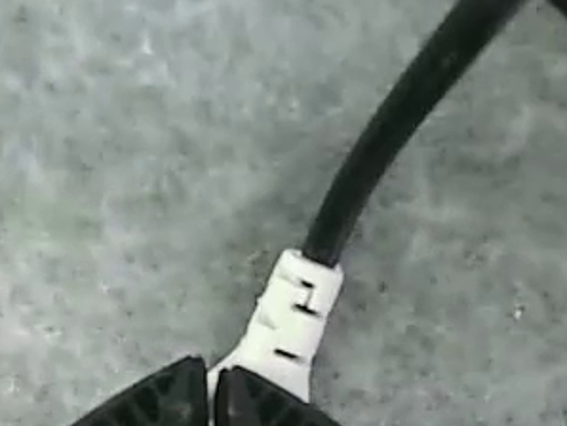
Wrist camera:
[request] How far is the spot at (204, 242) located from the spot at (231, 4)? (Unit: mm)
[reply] Around 34 mm
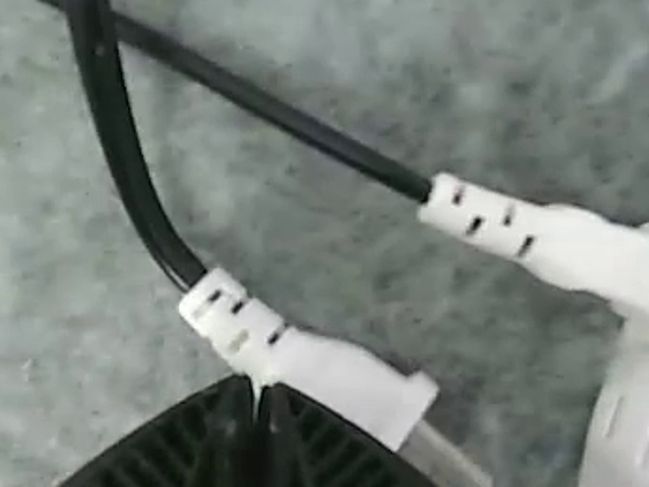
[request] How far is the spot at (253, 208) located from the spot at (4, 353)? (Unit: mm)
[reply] Around 47 mm
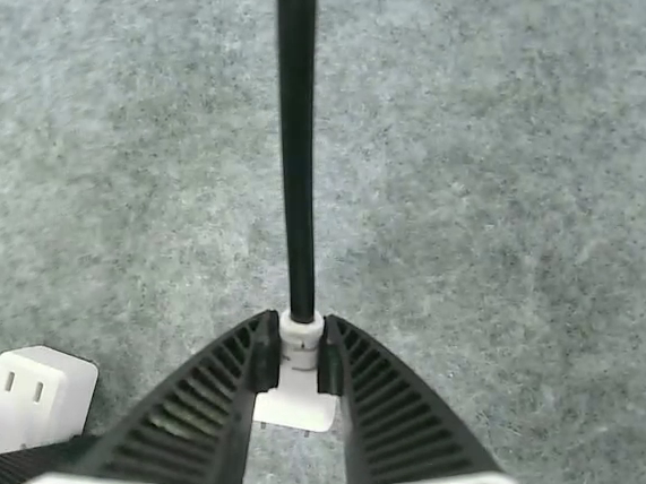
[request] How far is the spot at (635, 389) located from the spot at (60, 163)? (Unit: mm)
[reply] Around 239 mm
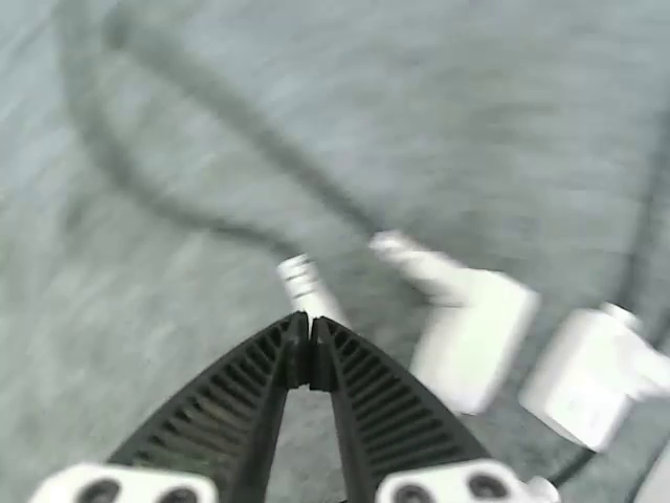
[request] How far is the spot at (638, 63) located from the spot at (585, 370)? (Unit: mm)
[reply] Around 155 mm
